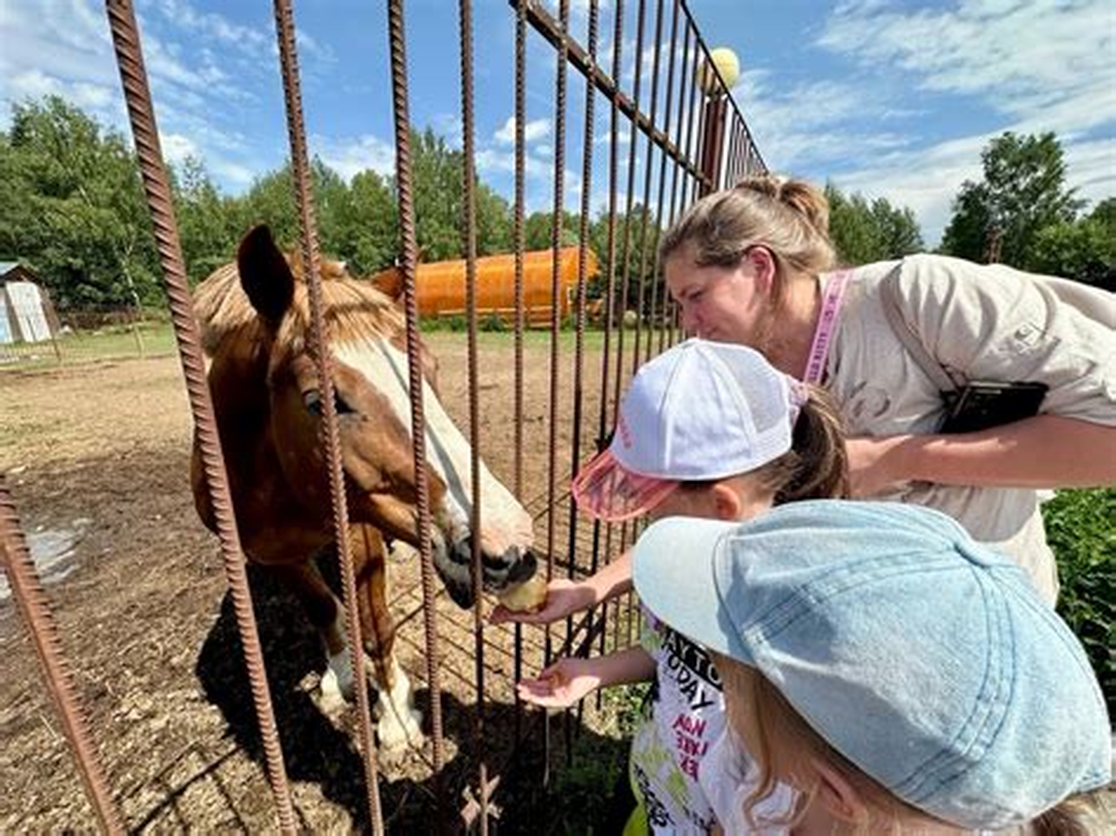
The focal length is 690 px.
Q: Estimate the distance from the camera to the brown horse. Roughly is fine. Don't use digits.
A: one hundred sixty-four centimetres
